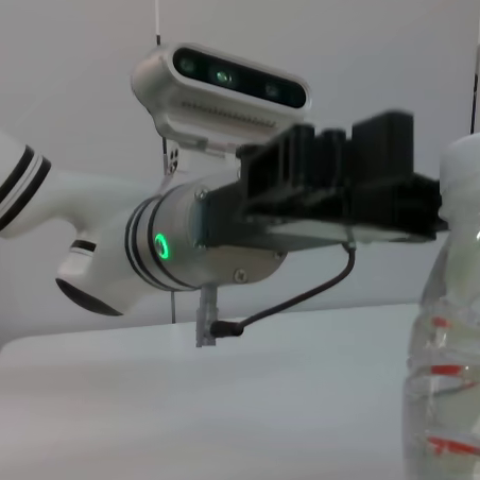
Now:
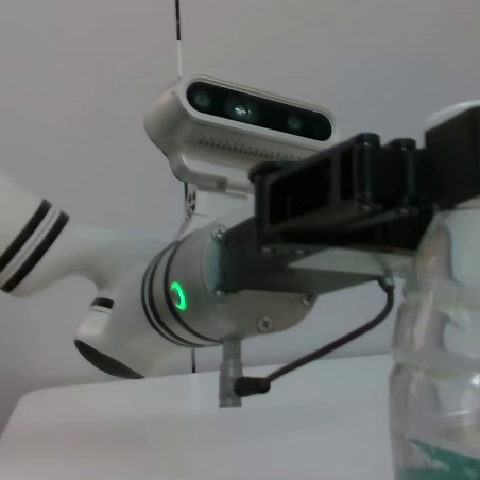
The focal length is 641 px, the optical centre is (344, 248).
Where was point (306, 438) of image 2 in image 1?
[279, 379]
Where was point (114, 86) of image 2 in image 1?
[92, 37]
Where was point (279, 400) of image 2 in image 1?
[253, 344]
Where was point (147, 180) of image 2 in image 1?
[125, 131]
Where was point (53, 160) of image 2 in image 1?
[32, 110]
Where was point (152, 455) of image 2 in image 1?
[133, 392]
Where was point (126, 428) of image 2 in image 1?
[108, 369]
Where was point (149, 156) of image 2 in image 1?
[127, 108]
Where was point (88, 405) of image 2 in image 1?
[70, 347]
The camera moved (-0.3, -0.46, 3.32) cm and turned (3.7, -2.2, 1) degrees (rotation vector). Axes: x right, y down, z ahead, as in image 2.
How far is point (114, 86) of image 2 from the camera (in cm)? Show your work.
Same point in image 1: (92, 37)
Lens distortion: small
With the camera's turn undone = (92, 37) rotated by (-3.7, 2.2, -1) degrees = (121, 89)
Parallax in x = 121 − 114 = 7 px, too small to triangulate
Depth by eye ≈ 72.0 cm
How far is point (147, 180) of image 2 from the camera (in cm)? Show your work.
Same point in image 1: (125, 131)
Lens distortion: small
With the camera's turn undone = (125, 131) rotated by (-3.7, 2.2, -1) degrees = (152, 178)
Parallax in x = 152 − 147 = 5 px, too small to triangulate
Depth by eye ≈ 74.9 cm
